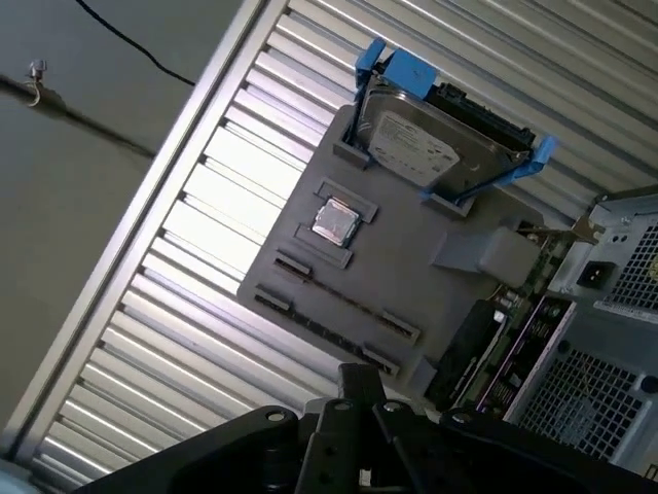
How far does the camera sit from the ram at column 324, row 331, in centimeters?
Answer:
Depth: 37.0 centimeters.
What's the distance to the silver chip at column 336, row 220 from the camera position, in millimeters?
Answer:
359 millimeters, roughly.
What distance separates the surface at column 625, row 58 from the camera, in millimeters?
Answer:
I'd say 378 millimeters.
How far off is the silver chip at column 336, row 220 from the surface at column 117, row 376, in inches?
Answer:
Looks like 10.0 inches.
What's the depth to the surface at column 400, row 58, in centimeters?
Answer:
21.8 centimeters, roughly.
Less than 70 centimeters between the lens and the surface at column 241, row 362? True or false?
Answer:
True
